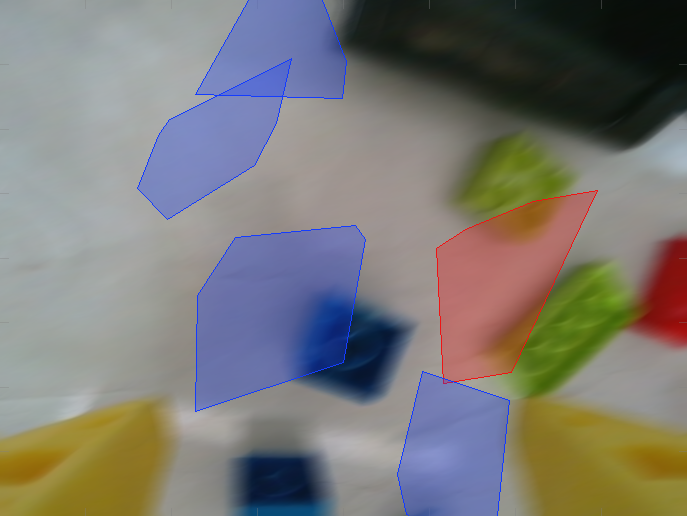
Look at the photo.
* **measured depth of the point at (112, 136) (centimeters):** 15.2
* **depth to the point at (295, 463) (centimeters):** 17.7
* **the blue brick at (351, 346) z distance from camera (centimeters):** 16.6
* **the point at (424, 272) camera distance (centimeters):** 18.4
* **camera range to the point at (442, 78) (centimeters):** 14.3
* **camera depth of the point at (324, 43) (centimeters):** 16.4
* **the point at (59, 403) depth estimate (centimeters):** 15.8
